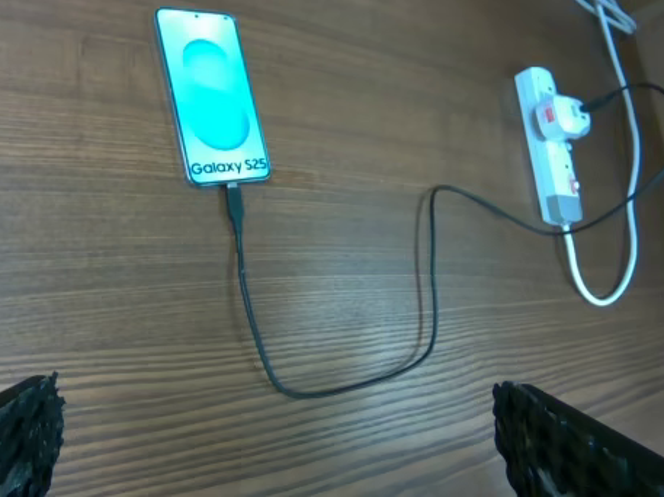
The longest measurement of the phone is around 14 cm.
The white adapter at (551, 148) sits 58 cm from the camera.
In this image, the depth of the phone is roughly 36 cm.
